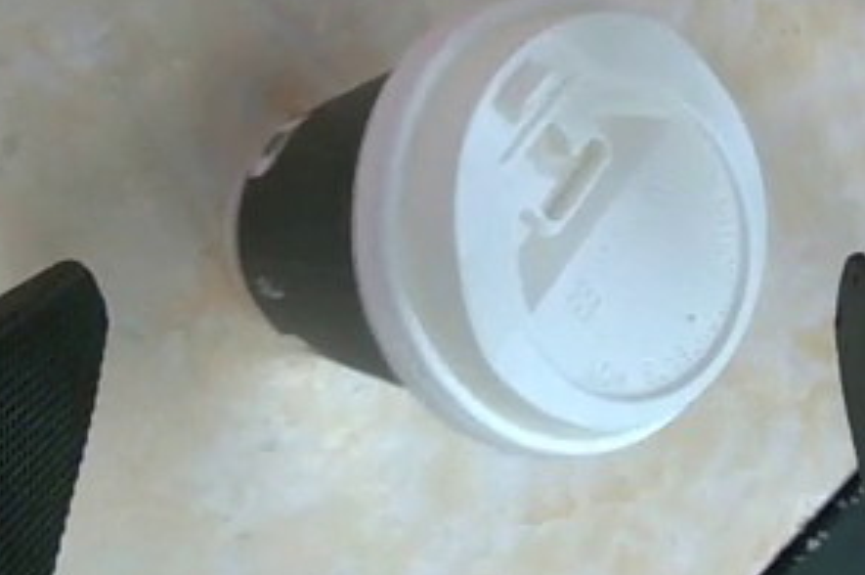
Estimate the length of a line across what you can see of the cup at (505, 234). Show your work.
Real size: about 8.1 cm
Endpoints: (417, 397), (626, 13)
Size in pixels = sqrt((626 - 417)^2 + (397 - 13)^2) = 437 px
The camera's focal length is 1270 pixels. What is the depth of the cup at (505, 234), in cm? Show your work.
Distance from the camera = focal length * real size / size in pixels = 1270 * 8.1 / 437 = 23.5 cm
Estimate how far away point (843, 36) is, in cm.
45.2
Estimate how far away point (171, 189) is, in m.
0.314
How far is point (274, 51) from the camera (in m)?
0.333
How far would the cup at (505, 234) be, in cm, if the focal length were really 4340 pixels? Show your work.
Distance from the camera = focal length * real size / size in pixels = 4340 * 8.1 / 437 = 80.4 cm
